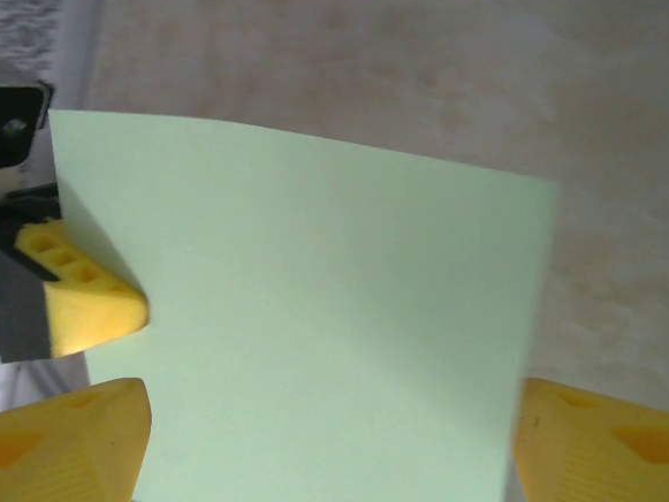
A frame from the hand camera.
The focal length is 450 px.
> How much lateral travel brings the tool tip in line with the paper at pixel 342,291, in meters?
right: 0.004 meters
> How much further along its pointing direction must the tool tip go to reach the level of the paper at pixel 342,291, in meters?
0.042 meters
